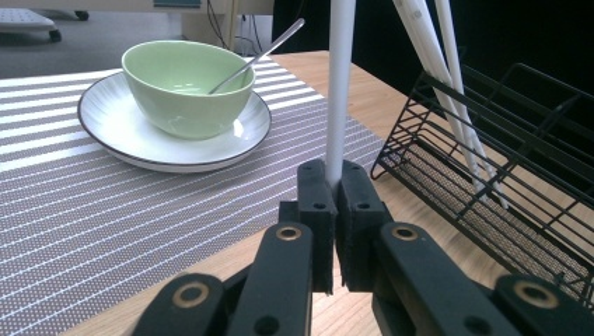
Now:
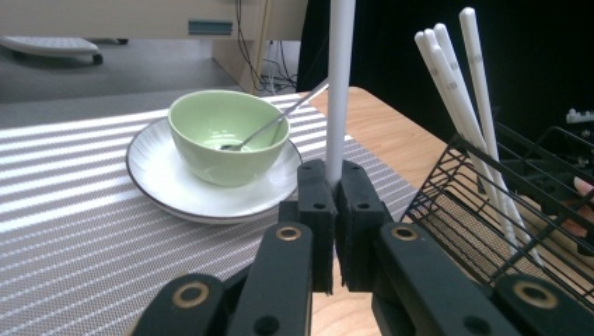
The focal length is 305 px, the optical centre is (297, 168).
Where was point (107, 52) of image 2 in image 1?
[65, 28]
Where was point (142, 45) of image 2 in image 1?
[104, 21]
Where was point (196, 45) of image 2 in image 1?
[164, 21]
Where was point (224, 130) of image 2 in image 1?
[188, 84]
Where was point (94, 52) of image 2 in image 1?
[50, 28]
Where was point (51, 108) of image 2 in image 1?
hidden
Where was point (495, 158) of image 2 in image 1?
[460, 92]
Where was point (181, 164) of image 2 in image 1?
[142, 118]
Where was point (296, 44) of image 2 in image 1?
[268, 18]
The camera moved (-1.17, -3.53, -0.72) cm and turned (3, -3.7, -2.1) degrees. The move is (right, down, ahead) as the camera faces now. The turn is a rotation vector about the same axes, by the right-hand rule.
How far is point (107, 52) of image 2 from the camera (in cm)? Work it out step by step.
In image 1: (65, 28)
Lens distortion: small
With the camera's turn undone = (65, 28) rotated by (-3, 3.7, 2.1) degrees = (104, 45)
Shift in y = 45 - 52 = -7 px, too small to triangulate
Depth ≈ 177.2 cm
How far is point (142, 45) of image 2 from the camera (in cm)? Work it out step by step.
In image 1: (104, 21)
Lens distortion: small
With the camera's turn undone = (104, 21) rotated by (-3, 3.7, 2.1) degrees = (139, 39)
Shift in y = 39 - 45 = -6 px, too small to triangulate
Depth ≈ 195.5 cm
